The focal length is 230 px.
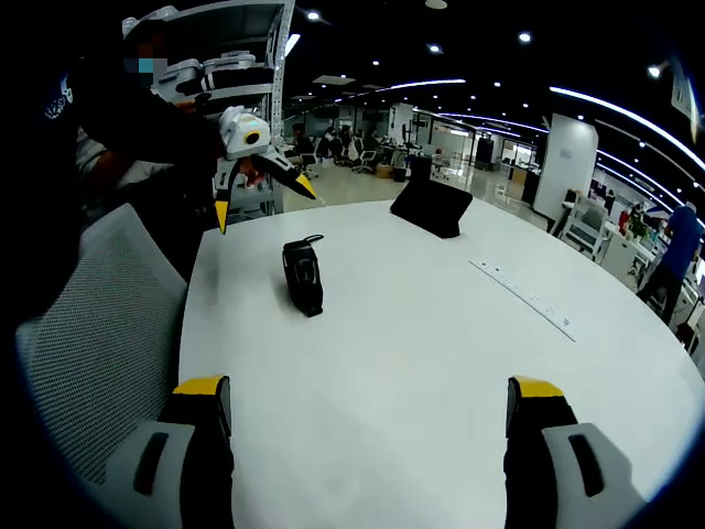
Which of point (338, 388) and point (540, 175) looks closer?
point (338, 388)

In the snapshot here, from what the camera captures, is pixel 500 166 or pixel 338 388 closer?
pixel 338 388

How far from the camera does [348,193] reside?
3.548 metres

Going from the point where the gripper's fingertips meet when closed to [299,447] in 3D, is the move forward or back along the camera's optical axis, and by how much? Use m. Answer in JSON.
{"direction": "forward", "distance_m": 0.048}

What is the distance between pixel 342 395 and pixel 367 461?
0.269 feet

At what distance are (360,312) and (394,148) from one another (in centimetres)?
532.7

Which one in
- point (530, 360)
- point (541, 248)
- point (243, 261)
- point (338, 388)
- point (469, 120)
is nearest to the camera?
point (338, 388)

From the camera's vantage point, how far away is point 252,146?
0.950 feet

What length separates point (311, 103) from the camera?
5060 millimetres

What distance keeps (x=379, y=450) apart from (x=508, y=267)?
1.632 feet

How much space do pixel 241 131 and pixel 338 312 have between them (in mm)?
311

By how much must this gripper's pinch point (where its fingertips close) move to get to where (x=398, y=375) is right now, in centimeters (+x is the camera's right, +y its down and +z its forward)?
(4.0, 6.2, 13.1)

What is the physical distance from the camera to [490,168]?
5.144m

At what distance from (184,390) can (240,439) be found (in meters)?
0.155

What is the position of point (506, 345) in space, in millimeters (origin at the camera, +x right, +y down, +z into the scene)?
(219, 113, 292)

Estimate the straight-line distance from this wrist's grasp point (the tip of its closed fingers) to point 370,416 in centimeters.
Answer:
12.4

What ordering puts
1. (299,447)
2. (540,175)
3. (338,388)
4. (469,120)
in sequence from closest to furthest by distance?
(299,447)
(338,388)
(540,175)
(469,120)

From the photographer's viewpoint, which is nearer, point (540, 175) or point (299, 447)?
point (299, 447)

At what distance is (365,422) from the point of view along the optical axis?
20.4 cm

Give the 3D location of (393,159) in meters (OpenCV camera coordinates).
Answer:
(0.730, -2.499, 4.796)

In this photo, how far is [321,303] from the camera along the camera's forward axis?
0.337m

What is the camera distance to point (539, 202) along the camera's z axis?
13.261 ft

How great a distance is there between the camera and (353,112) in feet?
17.391

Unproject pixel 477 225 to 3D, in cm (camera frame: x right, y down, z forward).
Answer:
(39.2, -15.3, 71.0)

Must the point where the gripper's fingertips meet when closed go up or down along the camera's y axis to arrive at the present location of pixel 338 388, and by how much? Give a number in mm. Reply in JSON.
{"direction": "down", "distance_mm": 70}

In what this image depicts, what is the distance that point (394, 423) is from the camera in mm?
204

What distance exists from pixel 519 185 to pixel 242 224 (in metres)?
6.426
